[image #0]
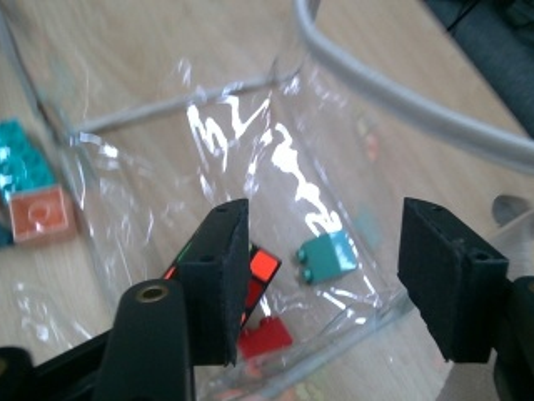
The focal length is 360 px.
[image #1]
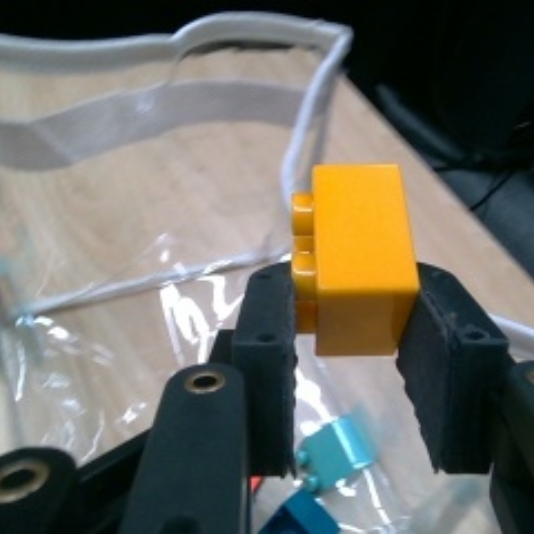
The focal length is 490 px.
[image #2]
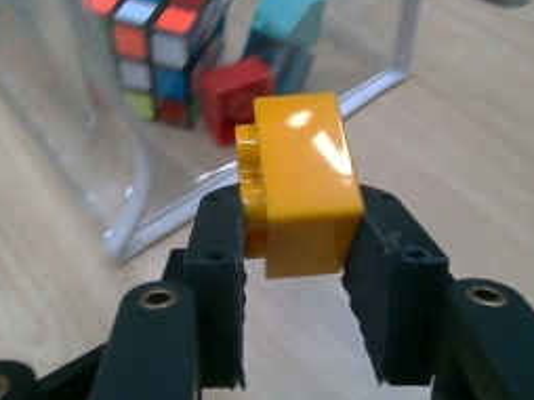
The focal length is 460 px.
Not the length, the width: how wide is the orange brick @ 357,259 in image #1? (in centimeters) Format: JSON {"answer_cm": 2.4}
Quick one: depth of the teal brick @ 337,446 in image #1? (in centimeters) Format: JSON {"answer_cm": 28.2}
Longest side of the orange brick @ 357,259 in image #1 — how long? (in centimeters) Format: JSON {"answer_cm": 4.4}
